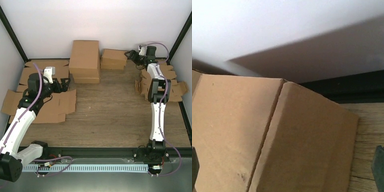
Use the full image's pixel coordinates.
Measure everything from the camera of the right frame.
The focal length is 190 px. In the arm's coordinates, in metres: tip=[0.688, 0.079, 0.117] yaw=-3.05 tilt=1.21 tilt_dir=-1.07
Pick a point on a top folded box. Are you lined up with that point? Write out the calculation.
Top folded box: pixel (273, 143)
Where the gripper would land, going straight down: (373, 180)
Gap right in the picture ≈ -0.002 m
Gap up in the picture ≈ 0.006 m
Picture right, in the arm's axes = (cos(yaw), sin(yaw)) = (cos(-3.05), sin(-3.05)) = (-0.996, -0.091)
Picture up, in the arm's axes = (-sin(yaw), cos(yaw)) = (0.091, -0.996)
Move = gap right × picture right + gap up × picture up = -0.002 × (-0.996, -0.091) + 0.006 × (0.091, -0.996) = (0.003, -0.006) m
Target = tip + move = (0.688, 0.079) + (0.003, -0.006) = (0.691, 0.073) m
Distance to move = √(0.003² + (-0.006)²) = 0.007 m
Lined up (within 0.02 m)? 0.007 < 0.02, so yes
